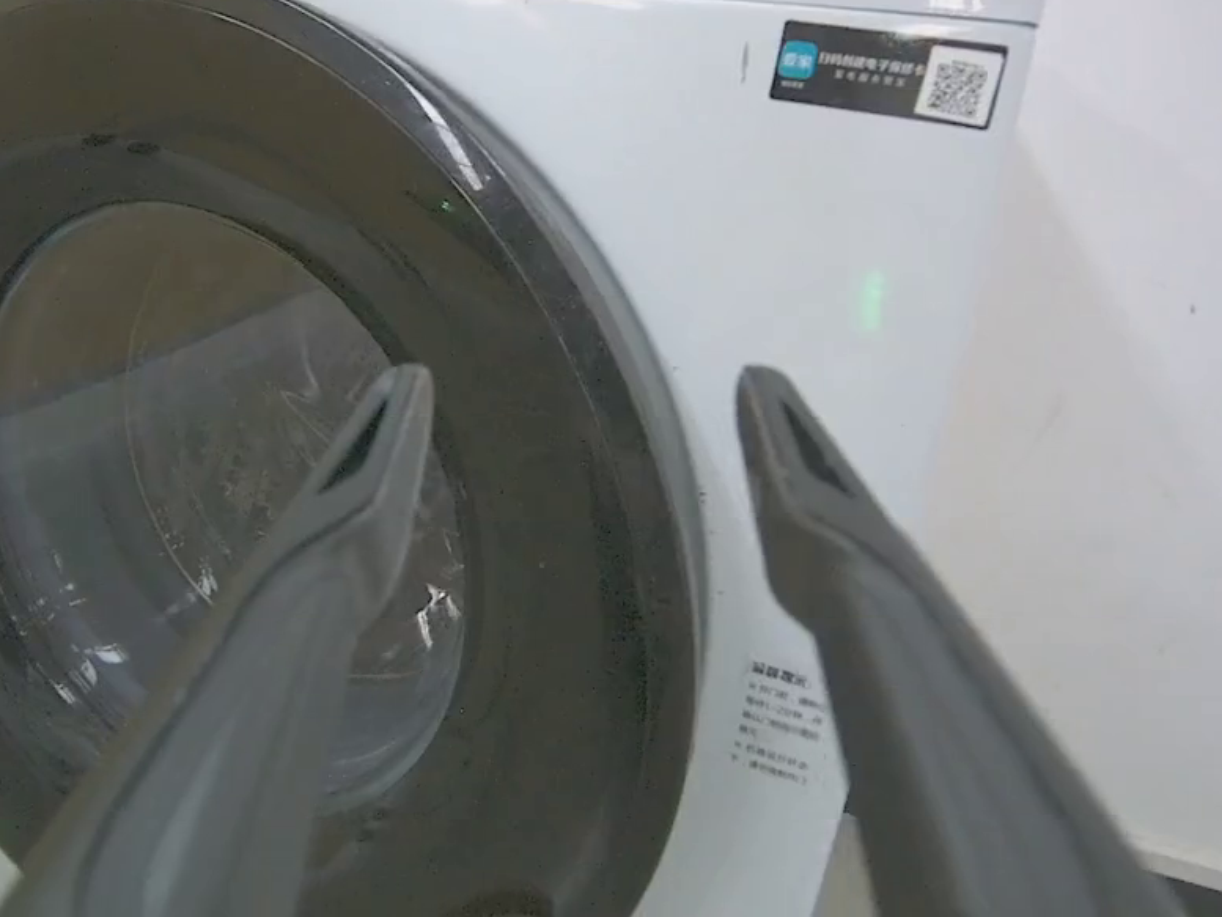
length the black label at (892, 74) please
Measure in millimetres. Roughly 65 mm at its longest.
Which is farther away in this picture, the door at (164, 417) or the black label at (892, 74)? The farther one is the door.
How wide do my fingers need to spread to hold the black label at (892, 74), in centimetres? It's about 2.4 cm across.
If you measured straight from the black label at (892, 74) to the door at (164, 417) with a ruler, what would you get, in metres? Somewhere around 0.394 m.
